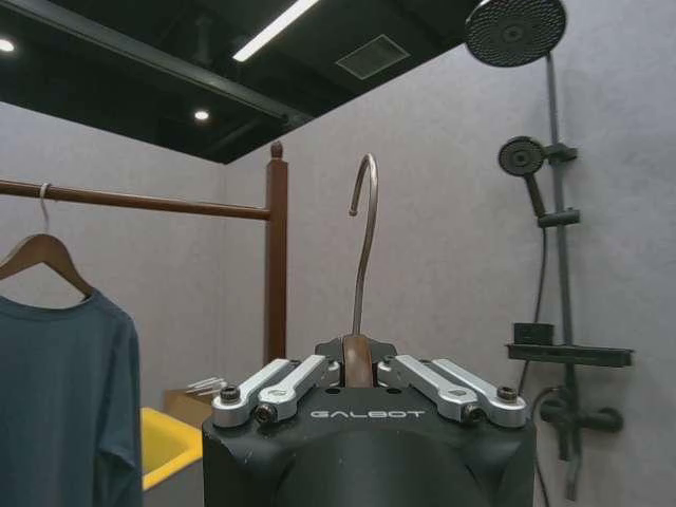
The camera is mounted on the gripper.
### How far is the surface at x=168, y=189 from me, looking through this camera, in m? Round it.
Roughly 1.83 m.

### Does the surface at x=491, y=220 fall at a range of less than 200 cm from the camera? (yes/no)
Yes.

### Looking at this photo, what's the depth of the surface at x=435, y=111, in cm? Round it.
Roughly 127 cm.

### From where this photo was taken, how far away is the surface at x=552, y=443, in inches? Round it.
Roughly 36 in.

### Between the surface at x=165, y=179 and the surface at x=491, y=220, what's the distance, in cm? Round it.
Roughly 153 cm.

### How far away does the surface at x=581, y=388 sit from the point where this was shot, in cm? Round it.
Roughly 89 cm.

